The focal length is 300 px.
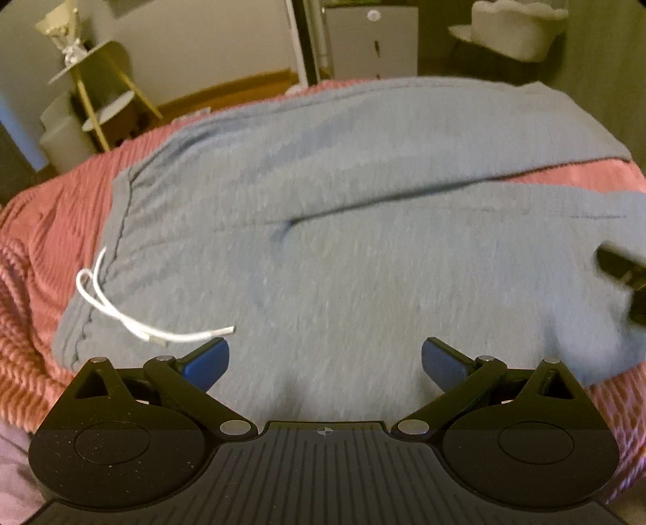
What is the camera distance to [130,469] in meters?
0.042

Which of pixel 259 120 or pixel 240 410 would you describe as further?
pixel 259 120

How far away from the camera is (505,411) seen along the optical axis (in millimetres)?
60

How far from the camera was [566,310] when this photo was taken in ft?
0.713

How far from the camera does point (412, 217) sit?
285 mm

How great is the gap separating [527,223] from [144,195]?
47.7 centimetres

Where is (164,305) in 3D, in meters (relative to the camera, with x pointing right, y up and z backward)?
(-0.155, -0.032, -0.270)

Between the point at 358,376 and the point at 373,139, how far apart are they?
278 mm

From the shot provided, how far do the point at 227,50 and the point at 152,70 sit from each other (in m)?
0.513

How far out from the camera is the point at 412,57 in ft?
3.603

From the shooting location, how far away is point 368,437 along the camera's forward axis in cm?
5.9

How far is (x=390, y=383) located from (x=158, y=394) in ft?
0.583

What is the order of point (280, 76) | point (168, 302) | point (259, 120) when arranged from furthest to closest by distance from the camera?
point (280, 76)
point (259, 120)
point (168, 302)

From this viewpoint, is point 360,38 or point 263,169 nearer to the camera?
point 263,169

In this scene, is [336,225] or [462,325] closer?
[462,325]

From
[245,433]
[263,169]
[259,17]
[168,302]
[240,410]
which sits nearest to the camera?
[245,433]

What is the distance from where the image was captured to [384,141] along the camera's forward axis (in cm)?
34.2

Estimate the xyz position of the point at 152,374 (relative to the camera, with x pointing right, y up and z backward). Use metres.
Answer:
(-0.054, -0.032, -0.082)

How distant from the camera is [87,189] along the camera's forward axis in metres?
0.420

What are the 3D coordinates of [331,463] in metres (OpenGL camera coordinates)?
(0.002, -0.038, -0.051)

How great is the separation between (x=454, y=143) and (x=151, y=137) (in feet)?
1.676

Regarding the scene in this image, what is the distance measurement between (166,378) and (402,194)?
0.277m

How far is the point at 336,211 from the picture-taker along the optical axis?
298 mm
